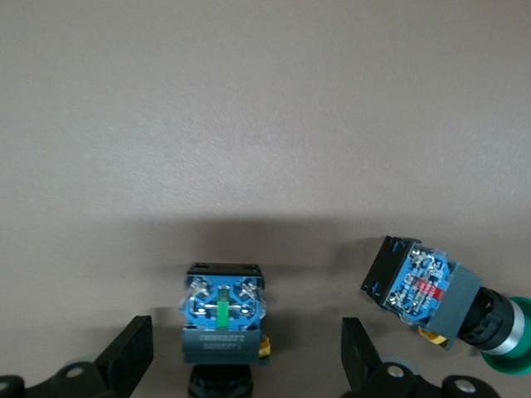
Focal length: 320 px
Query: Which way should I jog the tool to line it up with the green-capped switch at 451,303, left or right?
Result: I'd say right.
